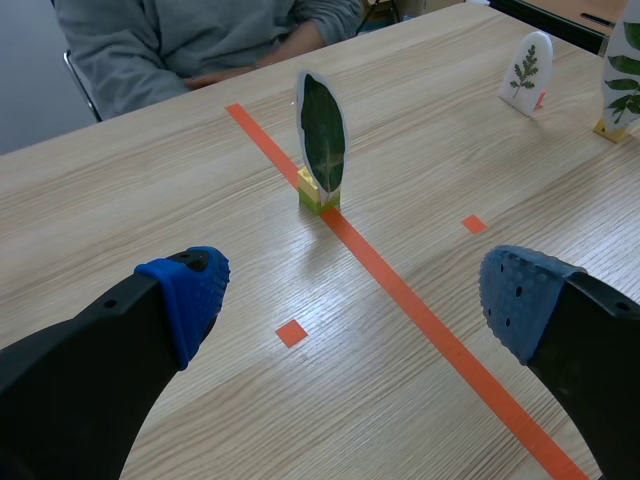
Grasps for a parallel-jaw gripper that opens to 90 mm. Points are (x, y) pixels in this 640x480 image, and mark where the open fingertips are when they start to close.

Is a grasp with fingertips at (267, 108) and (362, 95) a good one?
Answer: Yes

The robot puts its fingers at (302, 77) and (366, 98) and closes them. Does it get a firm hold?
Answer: No

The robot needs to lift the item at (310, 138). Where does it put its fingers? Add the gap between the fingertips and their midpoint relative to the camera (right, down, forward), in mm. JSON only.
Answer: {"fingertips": [[284, 101], [351, 108]], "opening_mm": 57, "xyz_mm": [-5, -120, 326]}

